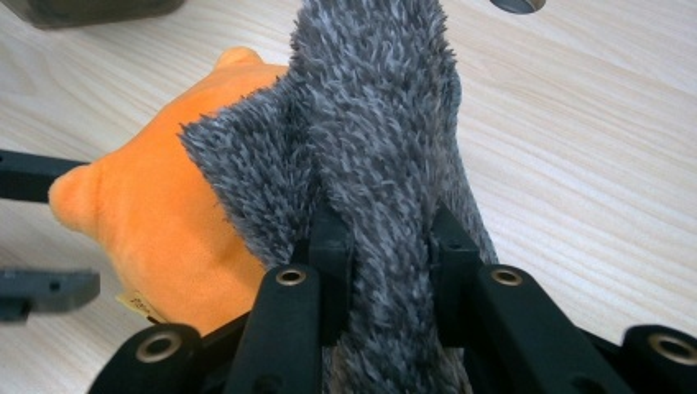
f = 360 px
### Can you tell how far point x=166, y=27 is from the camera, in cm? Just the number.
27.4

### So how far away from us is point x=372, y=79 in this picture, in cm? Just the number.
8.3

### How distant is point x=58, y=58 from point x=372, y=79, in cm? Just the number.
28.9

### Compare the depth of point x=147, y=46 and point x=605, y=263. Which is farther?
point x=147, y=46

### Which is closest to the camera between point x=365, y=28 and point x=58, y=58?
point x=365, y=28

